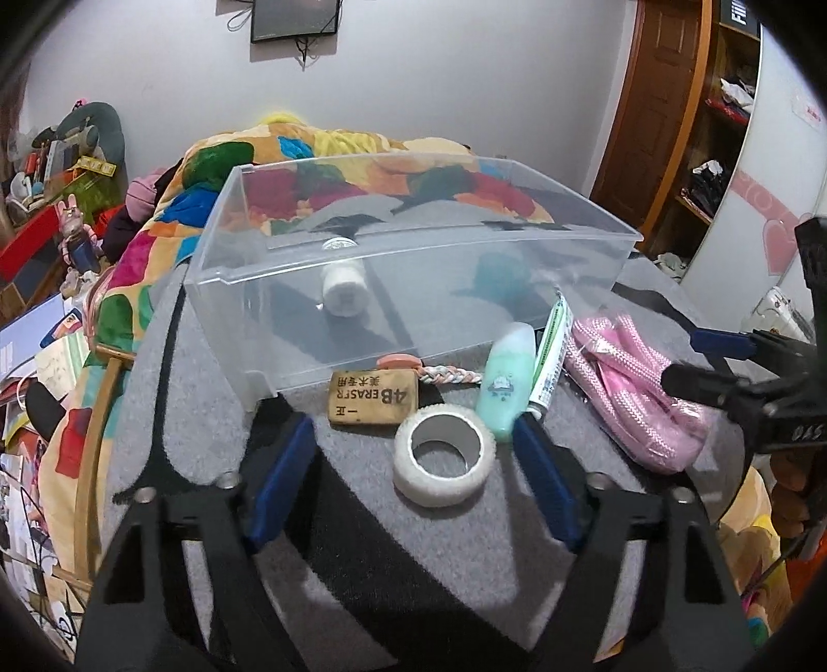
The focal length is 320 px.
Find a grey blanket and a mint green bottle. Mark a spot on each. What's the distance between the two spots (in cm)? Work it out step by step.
Grey blanket: pixel (486, 556), depth ≈ 10.0 cm
Mint green bottle: pixel (509, 367), depth ≈ 14.1 cm
Gap across the image ≈ 7.3 cm
Depth gap = 14.1 − 10.0 = 4.1 cm
Distance = √(gap across the image² + depth gap²) = √(7.3² + 4.1²) = 8.4 cm
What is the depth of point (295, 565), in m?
0.090
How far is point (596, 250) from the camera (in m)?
0.161
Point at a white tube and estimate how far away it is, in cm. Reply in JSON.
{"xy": [558, 327], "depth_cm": 14.7}
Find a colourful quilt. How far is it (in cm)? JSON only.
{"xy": [168, 239], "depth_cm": 39.8}
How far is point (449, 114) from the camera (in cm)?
146.0
